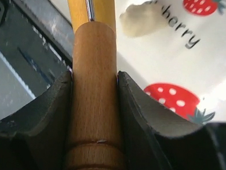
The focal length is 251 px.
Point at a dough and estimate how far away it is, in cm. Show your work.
Position in the image: (141, 19)
Opposite edges: (138, 4), (148, 34)
Span in pixels = sqrt((148 - 138)^2 + (34 - 4)^2) = 32 px
True span: about 3.7 cm
Distance = focal length * true span / span in pixels = 251 * 3.7 / 32 = 29.0 cm
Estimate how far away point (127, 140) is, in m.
0.087
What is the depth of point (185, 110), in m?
0.304
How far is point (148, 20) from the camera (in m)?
0.282
